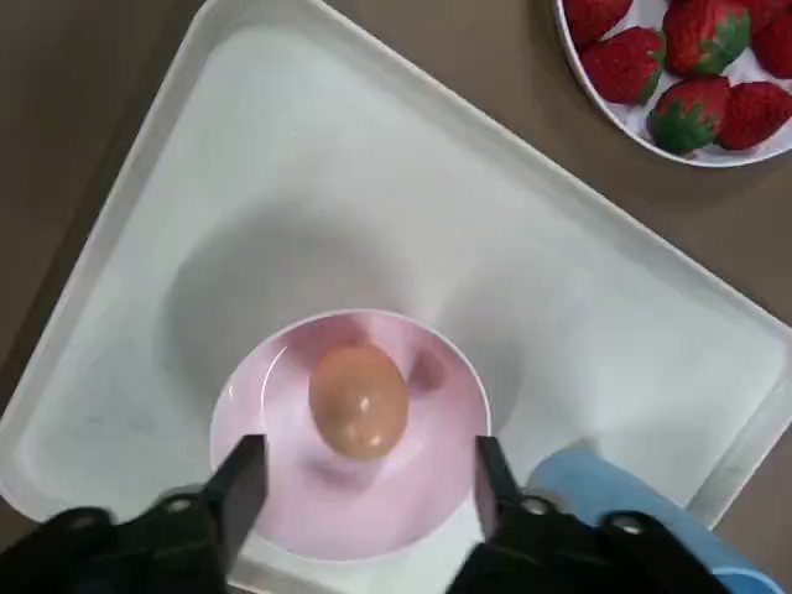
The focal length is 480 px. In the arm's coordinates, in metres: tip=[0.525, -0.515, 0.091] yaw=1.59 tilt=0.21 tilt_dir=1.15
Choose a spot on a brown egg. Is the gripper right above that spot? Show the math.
Brown egg: at (359, 399)
Where the gripper would land: (359, 406)
Error right in the image ≈ 0.000 m
Error up in the image ≈ 0.003 m
Image right, in the arm's axes = (cos(yaw), sin(yaw)) = (cos(1.59), sin(1.59)) = (-0.019, 1.000)
Image up, in the arm's axes = (-sin(yaw), cos(yaw)) = (-1.000, -0.019)
Move = error right × image right + error up × image up = 0.000 × (-0.019, 1.000) + 0.003 × (-1.000, -0.019) = (-0.003, 0.000) m
Goal = tip + move = (0.525, -0.515) + (-0.003, 0.000) = (0.522, -0.515) m
Length of the move = √((-0.003)² + 0.000²) = 0.003 m
Lined up (within 0.02 m)? 0.003 < 0.02, so yes
